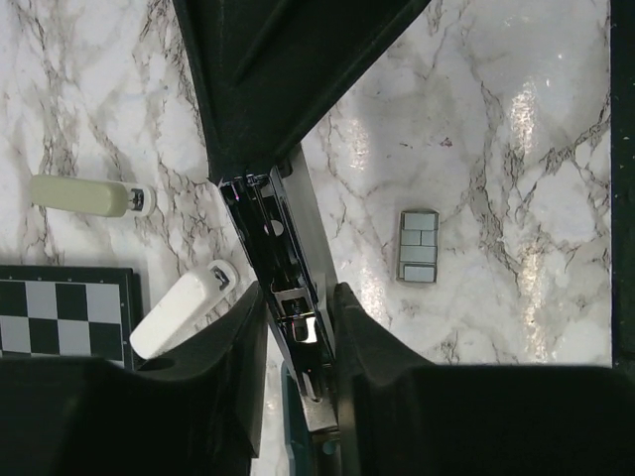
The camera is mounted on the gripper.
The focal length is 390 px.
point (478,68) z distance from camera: 27.9 centimetres
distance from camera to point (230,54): 10.0 centimetres
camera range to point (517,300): 28.8 centimetres
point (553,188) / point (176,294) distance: 29.0 centimetres
